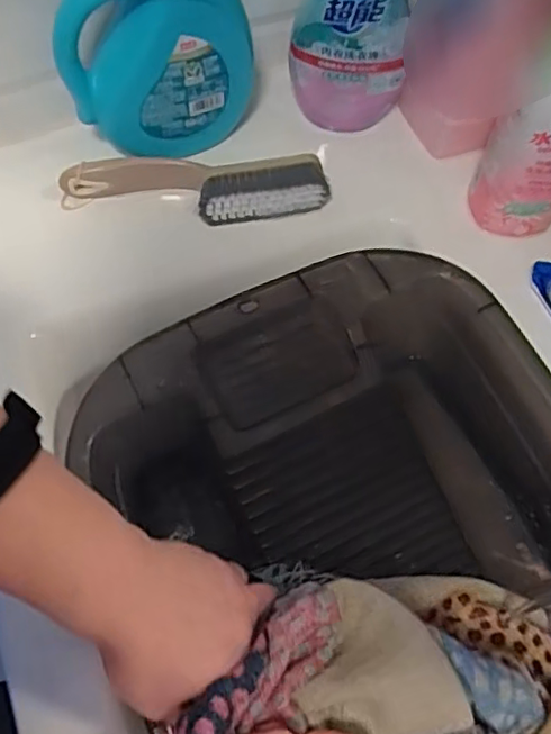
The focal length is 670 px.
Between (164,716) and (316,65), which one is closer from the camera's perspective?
(164,716)

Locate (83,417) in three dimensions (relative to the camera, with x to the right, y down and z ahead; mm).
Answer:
(-131, 34, 461)

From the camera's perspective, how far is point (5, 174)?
1.861 feet

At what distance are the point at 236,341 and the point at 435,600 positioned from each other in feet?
0.717

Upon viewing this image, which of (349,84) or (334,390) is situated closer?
(334,390)

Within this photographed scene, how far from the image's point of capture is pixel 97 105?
1.692 ft

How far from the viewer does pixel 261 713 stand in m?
0.356

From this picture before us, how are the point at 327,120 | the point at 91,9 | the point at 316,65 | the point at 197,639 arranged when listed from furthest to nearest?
the point at 327,120
the point at 316,65
the point at 91,9
the point at 197,639

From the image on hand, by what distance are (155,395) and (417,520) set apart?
0.264 meters

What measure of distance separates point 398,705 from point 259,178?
37.4cm

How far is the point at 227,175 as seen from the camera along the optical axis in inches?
20.86

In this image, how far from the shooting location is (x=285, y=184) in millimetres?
529

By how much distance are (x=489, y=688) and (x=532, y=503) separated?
6.12 inches

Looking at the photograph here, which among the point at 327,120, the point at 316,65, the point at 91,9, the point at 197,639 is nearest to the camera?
the point at 197,639

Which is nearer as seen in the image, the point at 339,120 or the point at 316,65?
the point at 316,65

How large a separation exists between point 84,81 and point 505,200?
0.340 m

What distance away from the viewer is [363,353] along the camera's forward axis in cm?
50.0

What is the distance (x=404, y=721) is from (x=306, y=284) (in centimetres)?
29.0

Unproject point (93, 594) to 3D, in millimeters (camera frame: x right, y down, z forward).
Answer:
(-78, 96, 297)

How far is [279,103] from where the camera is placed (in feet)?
2.109

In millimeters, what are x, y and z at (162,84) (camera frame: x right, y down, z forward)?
(-88, -220, 507)

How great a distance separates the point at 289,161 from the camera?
543 mm

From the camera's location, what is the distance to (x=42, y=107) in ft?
1.832
